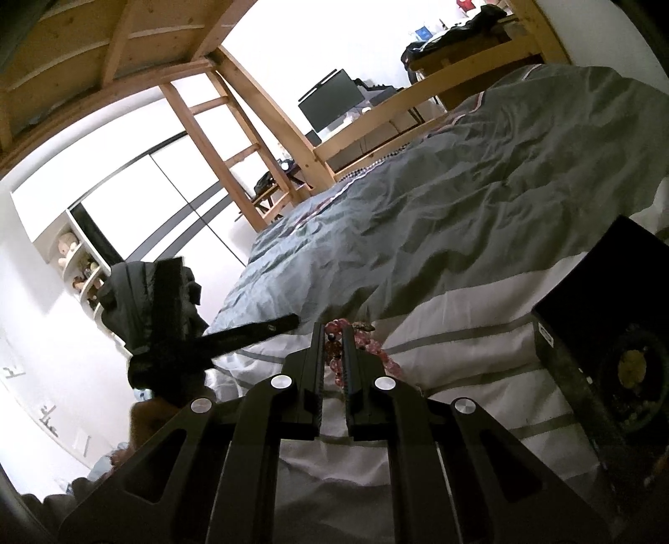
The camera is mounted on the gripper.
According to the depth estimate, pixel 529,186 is 252mm from the camera.
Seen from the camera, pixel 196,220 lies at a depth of 2218mm.
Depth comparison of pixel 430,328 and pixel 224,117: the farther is pixel 224,117.
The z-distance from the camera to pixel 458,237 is 285mm.
